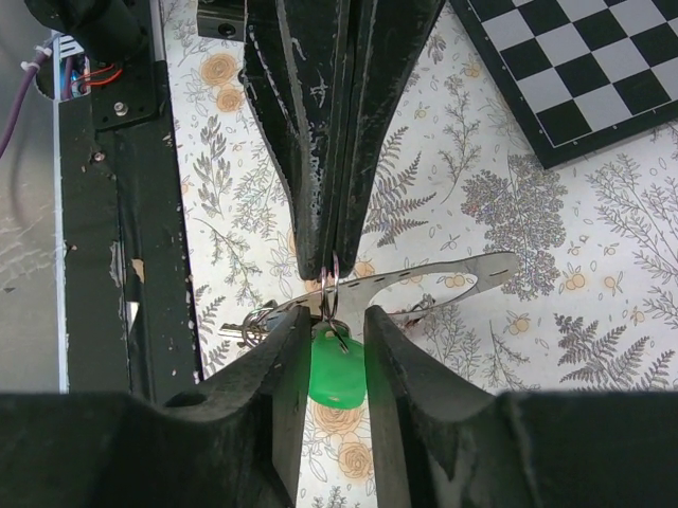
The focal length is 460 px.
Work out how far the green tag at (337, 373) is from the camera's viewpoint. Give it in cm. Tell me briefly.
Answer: 17.0 cm.
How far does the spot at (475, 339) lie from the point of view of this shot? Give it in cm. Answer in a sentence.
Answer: I'd estimate 37.1 cm.
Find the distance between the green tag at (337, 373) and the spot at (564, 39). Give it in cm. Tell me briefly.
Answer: Around 39.6 cm, point to point.
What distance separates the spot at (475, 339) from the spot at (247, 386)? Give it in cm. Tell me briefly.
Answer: About 32.0 cm apart.
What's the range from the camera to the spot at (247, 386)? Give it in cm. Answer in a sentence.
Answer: Its depth is about 8.2 cm.
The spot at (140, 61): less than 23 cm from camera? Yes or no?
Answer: no
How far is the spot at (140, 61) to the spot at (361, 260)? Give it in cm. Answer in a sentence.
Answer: That's roughly 32.1 cm.
